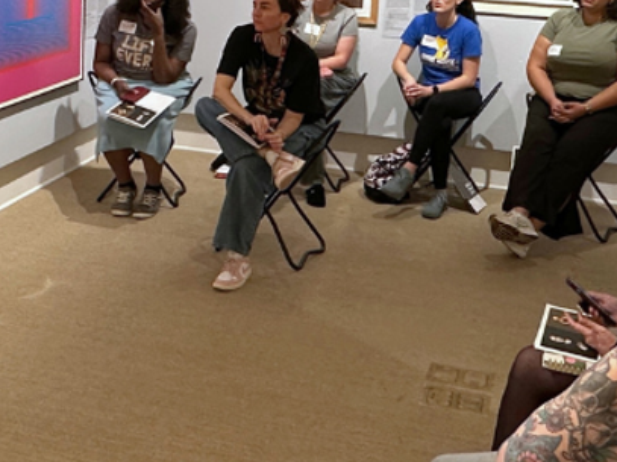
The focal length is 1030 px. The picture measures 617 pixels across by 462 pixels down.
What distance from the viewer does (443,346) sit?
13.7ft

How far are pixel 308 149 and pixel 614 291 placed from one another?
157 cm

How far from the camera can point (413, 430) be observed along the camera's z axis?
139 inches

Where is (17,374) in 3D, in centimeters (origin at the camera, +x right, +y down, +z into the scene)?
(-104, 51, 371)

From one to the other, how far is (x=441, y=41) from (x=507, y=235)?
1.37 metres

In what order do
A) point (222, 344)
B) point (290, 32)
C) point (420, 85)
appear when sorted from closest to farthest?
1. point (222, 344)
2. point (290, 32)
3. point (420, 85)

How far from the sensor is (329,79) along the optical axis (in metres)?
6.00

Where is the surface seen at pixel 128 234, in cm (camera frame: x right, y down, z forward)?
(-92, 1, 523)

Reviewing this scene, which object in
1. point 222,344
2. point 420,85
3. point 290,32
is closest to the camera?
point 222,344

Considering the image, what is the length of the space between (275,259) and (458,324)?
102 centimetres

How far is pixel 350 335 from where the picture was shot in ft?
13.9

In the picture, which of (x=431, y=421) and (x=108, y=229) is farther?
(x=108, y=229)

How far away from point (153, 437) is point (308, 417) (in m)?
0.53

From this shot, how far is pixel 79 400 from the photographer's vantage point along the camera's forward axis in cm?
356

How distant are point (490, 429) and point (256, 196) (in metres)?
1.62

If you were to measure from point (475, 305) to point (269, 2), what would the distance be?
1.65m

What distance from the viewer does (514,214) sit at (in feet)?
17.4

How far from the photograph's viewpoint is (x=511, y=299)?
472 cm

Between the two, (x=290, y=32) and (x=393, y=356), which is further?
(x=290, y=32)

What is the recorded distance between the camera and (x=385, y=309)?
4.51 meters

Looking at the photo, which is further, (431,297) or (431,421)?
(431,297)

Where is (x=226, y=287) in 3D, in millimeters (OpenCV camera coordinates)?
(-361, 241, 4571)

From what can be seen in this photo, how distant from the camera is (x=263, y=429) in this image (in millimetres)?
3462
